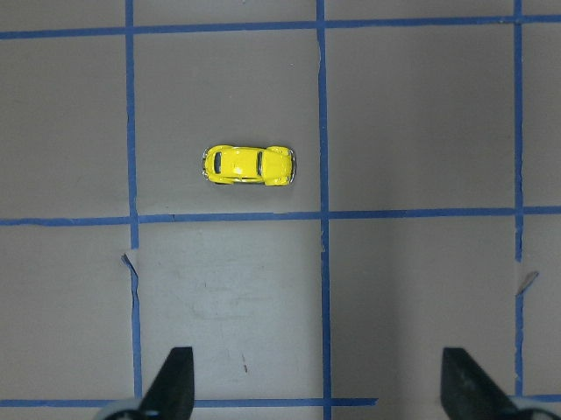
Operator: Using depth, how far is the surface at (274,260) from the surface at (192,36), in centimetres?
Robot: ~30.0 cm.
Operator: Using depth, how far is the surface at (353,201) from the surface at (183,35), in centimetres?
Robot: ~29.9 cm.
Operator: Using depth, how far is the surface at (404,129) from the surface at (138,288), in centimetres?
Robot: ~39.2 cm.
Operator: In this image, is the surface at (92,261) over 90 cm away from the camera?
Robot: No.
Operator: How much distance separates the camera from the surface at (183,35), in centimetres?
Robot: ~51.0 cm.
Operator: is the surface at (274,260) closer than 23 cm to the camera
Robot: No.
